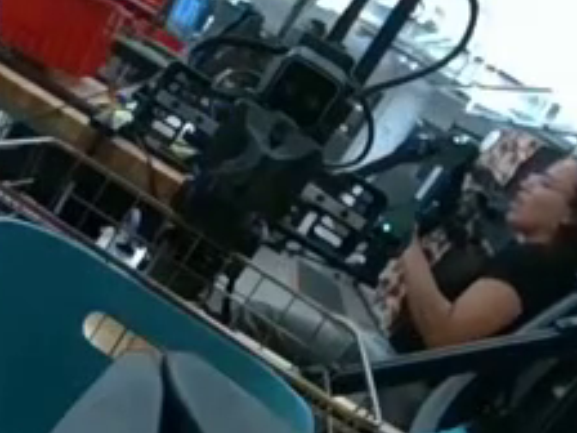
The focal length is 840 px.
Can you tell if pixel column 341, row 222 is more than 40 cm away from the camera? yes
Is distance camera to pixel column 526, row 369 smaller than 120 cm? yes
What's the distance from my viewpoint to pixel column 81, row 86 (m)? 2.117
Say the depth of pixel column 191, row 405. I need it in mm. 85
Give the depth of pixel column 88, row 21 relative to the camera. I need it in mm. 2088
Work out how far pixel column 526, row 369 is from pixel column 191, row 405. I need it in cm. 80.2
